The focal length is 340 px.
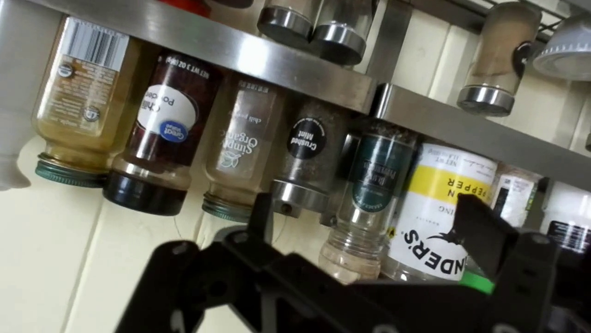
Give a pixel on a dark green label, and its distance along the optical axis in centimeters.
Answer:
(380, 170), 25.4 centimeters

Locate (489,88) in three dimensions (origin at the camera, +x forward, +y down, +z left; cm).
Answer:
(28.5, -6.7, -16.0)

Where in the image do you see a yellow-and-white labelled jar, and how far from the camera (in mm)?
[438, 208], 251 mm

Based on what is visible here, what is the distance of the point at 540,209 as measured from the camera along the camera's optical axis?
0.310 m

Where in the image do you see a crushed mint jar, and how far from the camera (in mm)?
[309,134], 237 mm

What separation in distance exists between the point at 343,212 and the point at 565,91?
26.9 cm

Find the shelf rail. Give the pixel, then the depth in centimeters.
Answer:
(221, 46), 20.6 centimeters

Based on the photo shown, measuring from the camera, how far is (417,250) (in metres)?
0.255

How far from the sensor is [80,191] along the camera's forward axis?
281 millimetres

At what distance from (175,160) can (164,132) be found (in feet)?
0.060

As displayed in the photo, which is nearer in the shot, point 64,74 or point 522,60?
point 64,74

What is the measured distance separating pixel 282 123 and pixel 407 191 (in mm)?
113

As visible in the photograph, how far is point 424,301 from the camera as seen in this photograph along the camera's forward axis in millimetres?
89

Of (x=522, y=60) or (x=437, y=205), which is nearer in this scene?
(x=437, y=205)

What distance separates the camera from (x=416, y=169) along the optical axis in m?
0.267

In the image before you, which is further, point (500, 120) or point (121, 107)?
point (500, 120)

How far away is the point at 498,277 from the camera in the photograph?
0.294 feet

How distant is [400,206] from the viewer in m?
0.271

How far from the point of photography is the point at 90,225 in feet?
0.933

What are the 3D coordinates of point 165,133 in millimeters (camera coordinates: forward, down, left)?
(209, -21, 82)

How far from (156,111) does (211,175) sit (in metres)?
0.057
